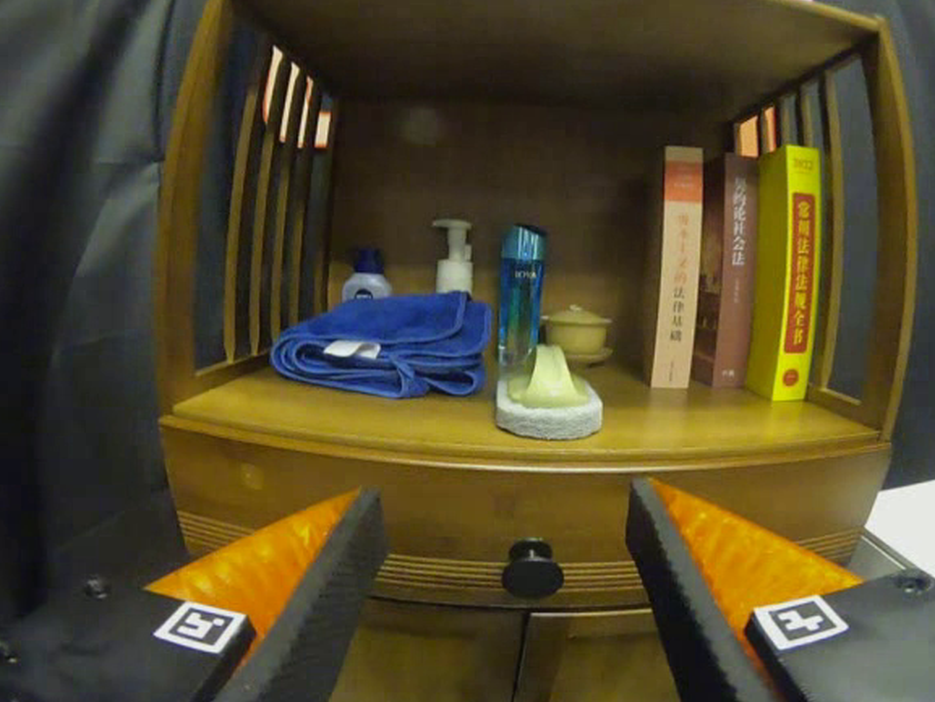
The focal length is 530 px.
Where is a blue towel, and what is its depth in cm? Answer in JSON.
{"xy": [388, 342], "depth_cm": 45.6}
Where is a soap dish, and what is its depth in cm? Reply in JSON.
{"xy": [548, 404], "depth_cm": 35.2}
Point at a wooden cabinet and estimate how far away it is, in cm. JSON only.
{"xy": [527, 493], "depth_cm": 31.4}
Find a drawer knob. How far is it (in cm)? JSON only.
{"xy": [533, 571], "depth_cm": 28.1}
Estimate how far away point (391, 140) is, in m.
0.688
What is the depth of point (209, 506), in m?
0.310
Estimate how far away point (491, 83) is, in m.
0.605
